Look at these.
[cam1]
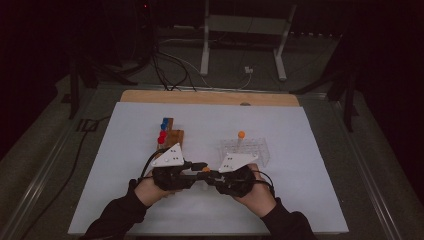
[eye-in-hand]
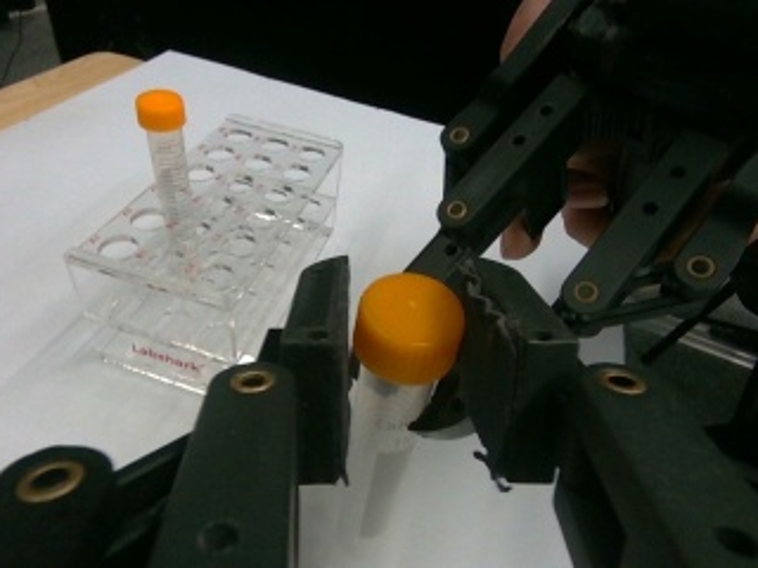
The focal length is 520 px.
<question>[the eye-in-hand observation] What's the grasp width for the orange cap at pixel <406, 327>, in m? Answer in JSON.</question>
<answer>{"answer_m": 0.018}</answer>
